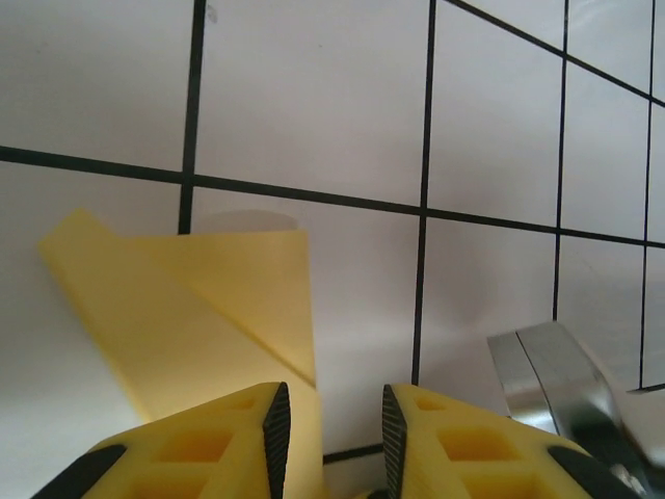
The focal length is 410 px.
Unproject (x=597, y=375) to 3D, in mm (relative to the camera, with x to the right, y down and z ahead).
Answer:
(64, 29, 97)

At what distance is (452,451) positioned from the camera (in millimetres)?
68

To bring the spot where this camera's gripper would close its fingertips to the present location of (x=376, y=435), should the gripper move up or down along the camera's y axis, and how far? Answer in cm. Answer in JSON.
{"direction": "down", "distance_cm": 4.1}

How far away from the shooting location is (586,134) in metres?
0.24

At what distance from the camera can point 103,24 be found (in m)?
0.12

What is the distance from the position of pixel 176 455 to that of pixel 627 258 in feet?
0.98

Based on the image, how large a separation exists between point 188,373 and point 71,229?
0.06m

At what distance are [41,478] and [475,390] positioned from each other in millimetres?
172

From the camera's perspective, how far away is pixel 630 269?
0.27 meters

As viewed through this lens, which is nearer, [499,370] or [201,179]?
[499,370]

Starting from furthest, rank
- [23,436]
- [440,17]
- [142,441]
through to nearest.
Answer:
[440,17], [23,436], [142,441]

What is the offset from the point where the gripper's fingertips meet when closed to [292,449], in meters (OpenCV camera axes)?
(-0.015, 0.038, 0.055)

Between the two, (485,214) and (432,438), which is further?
(485,214)

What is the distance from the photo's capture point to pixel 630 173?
269 mm

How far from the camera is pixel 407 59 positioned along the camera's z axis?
0.579 ft

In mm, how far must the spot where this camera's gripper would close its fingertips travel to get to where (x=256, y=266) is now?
64

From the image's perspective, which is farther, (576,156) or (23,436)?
(576,156)

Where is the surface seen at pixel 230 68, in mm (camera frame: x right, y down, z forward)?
(-34, -62, 139)

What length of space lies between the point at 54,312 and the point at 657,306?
1.163 feet

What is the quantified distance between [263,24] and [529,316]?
0.19 m

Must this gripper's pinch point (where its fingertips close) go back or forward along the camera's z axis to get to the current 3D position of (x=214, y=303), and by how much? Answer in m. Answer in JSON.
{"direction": "forward", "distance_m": 0.043}

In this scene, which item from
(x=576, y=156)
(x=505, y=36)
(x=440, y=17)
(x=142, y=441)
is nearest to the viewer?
(x=142, y=441)

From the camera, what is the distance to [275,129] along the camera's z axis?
0.15 meters

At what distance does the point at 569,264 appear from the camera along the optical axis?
236 mm

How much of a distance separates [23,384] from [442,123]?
18.1 cm

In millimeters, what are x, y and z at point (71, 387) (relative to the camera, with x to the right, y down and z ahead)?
(-74, 39, 117)

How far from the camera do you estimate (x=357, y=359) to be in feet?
0.54
